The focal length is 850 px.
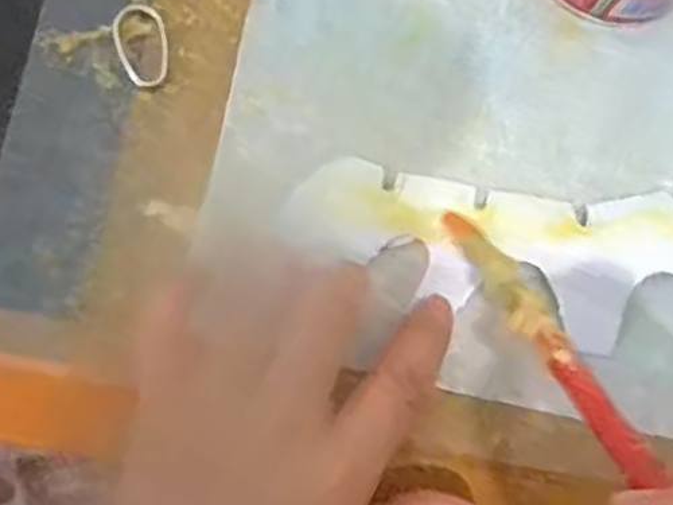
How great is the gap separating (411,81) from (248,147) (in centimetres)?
6.6

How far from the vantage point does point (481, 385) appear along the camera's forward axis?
0.308m

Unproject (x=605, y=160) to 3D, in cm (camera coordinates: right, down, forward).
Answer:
(9.8, -3.4, 32.5)

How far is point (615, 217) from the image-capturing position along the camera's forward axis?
1.043 ft

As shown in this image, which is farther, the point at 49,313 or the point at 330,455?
the point at 49,313

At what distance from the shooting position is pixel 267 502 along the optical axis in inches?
9.39

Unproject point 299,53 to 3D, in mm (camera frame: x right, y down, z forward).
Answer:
(-14, -75, 316)

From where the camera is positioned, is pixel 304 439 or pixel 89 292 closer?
pixel 304 439

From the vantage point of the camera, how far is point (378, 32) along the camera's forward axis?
1.054ft

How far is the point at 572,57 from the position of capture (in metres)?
0.332

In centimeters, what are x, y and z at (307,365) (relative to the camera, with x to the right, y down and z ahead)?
(-0.9, 3.3, 25.7)

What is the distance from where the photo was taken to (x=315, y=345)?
0.260m

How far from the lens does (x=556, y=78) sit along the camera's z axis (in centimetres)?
32.9

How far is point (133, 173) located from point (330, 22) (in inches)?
3.71

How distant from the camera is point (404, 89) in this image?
31.8 cm

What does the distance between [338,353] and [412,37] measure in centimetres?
13.0

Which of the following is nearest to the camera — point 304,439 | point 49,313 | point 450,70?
point 304,439

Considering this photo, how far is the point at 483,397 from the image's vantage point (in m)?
0.309

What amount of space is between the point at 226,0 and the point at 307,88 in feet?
0.155

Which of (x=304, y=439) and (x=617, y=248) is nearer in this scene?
(x=304, y=439)

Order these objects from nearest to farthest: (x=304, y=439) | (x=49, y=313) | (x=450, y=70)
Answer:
(x=304, y=439)
(x=49, y=313)
(x=450, y=70)

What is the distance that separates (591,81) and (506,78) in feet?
0.108

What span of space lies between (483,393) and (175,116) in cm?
14.9
